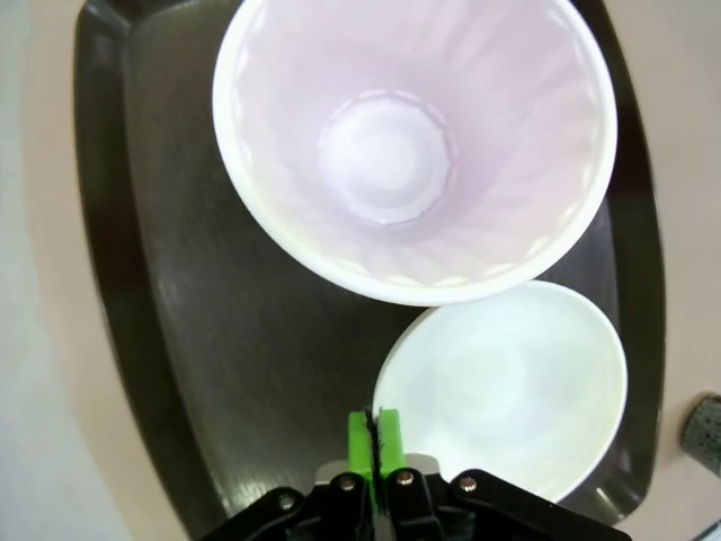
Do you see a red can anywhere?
Nope.
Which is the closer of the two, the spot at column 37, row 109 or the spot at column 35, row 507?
The spot at column 37, row 109 is closer.
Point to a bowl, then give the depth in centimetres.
column 507, row 383, 17 centimeters
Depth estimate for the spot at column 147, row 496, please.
Looks like 20 centimeters.
